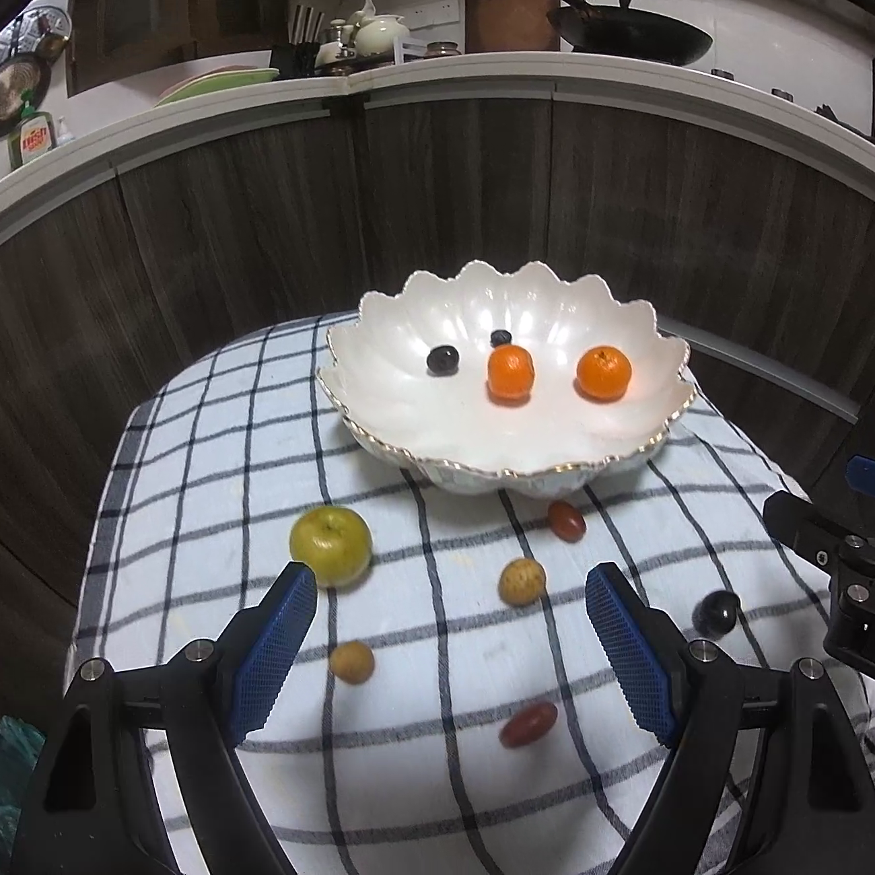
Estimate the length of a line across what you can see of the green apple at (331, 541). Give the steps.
True span ≈ 4.7 cm
Edges: (303, 513), (363, 573)
Apparent span = sqrt((363 - 303)^2 + (573 - 513)^2) = 85 px
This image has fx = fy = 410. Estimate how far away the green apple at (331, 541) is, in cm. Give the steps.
Distance = focal length * true span / apparent span = 410 * 4.7 / 85 = 22.7 cm
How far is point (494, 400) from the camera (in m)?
0.337
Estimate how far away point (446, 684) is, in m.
0.192
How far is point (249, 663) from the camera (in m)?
0.070
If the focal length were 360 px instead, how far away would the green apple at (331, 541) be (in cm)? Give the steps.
Distance = focal length * true span / apparent span = 360 * 4.7 / 85 = 19.9 cm
